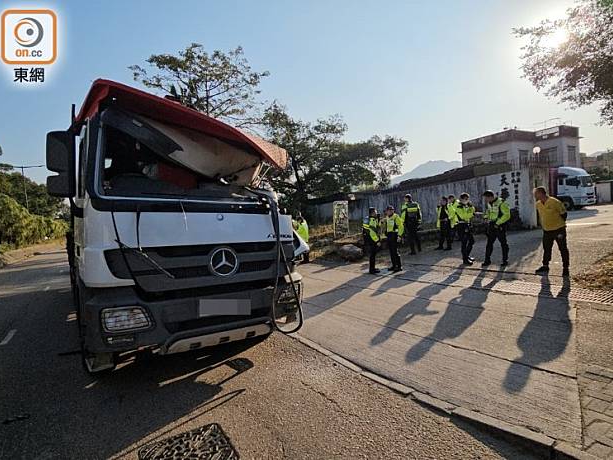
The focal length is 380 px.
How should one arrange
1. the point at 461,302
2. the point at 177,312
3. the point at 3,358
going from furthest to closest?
the point at 461,302, the point at 3,358, the point at 177,312

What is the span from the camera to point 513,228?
48.8ft

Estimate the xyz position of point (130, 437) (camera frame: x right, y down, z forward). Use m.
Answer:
(-1.34, 1.58, 2.94)

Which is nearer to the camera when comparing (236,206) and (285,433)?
(285,433)

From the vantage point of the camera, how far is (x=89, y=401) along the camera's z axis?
3.62m

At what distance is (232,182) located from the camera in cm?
449

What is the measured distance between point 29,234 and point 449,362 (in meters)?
36.5

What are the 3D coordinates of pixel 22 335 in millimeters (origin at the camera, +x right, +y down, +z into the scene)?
(-4481, 1665, 6123)

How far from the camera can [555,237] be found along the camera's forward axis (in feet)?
24.1

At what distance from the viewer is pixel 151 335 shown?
10.4 feet

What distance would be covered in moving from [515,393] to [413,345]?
4.58 feet

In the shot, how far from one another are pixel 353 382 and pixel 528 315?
2979 millimetres

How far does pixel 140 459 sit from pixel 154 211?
1867 millimetres

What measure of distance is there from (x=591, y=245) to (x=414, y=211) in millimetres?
4473

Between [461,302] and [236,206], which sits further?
[461,302]

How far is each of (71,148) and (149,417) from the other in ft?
8.50

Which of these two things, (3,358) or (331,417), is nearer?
(331,417)

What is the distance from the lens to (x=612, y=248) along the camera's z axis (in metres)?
8.69

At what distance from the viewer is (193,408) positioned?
132 inches

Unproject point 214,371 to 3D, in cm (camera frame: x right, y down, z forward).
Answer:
(-98, 151, 411)

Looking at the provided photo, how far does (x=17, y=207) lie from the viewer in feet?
94.9

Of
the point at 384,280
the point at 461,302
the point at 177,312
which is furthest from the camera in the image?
the point at 384,280

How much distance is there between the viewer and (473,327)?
16.2 ft
